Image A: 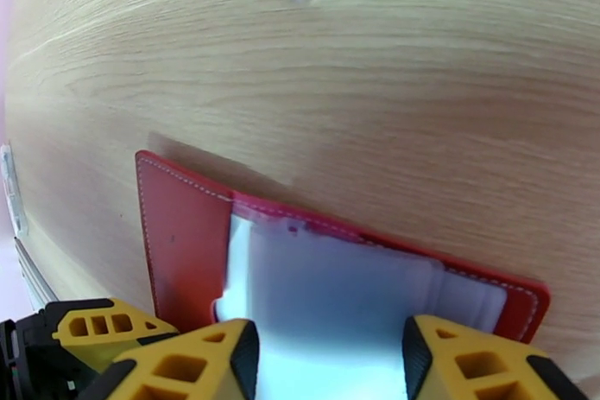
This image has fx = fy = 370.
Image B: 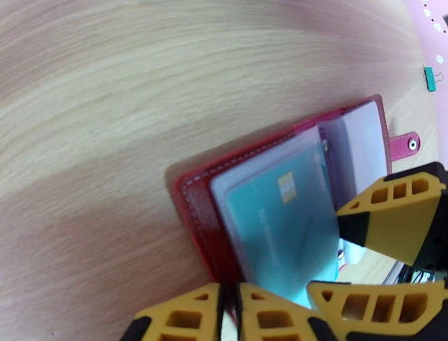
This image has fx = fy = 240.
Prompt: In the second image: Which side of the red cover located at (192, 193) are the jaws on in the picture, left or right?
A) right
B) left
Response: A)

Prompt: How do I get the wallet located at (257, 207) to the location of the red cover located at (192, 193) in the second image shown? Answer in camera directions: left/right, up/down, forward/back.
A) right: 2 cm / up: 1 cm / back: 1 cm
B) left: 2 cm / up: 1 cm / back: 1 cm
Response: B)

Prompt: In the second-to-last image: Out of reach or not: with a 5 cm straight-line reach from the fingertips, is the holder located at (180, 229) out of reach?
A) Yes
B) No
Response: A)

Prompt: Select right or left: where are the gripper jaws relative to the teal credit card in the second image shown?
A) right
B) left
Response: B)

